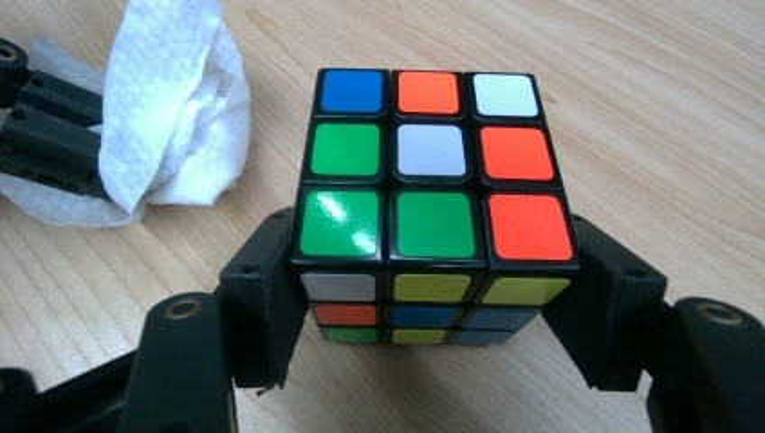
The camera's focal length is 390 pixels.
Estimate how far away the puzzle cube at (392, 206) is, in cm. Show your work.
Real size ≈ 4.9 cm
Opposite edges: (296, 206), (567, 206)
Apparent size = 567 - 296 = 271 px
Depth = focal length × real size / apparent size = 390 × 4.9 / 271 = 7.1 cm
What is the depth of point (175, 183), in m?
0.124
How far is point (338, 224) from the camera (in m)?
0.068
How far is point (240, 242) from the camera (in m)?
0.137
